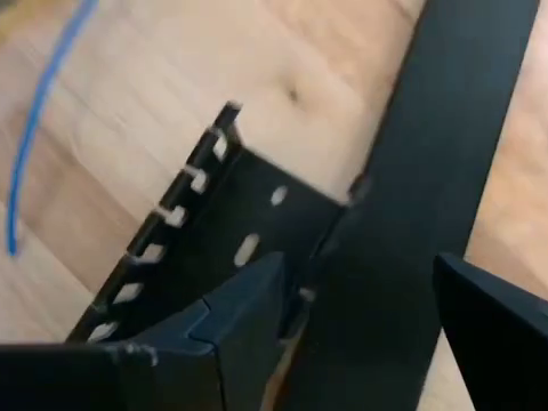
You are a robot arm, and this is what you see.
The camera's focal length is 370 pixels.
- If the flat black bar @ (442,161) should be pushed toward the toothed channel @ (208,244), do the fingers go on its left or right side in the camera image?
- right
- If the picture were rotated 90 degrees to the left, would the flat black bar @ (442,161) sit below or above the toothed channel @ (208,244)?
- above
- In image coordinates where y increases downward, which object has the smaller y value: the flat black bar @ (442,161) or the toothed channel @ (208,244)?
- the flat black bar
